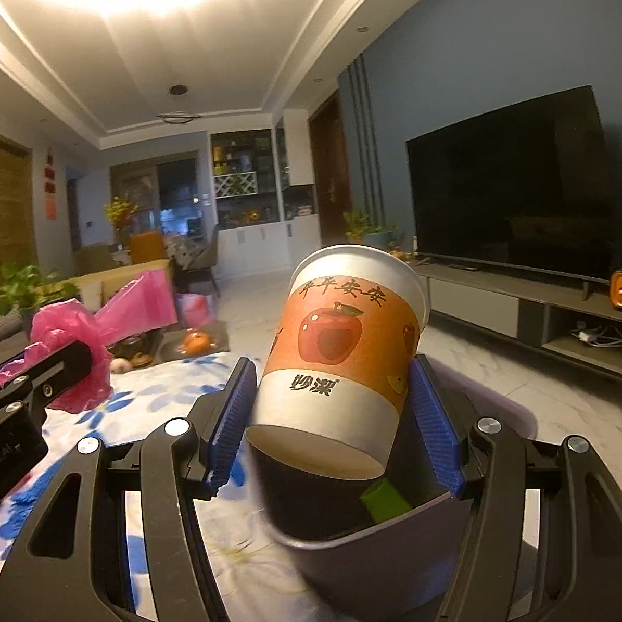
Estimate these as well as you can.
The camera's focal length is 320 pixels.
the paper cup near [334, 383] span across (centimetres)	5.2
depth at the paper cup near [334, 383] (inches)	3.9
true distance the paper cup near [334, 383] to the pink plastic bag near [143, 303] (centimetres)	13.1
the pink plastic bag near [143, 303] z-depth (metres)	0.165
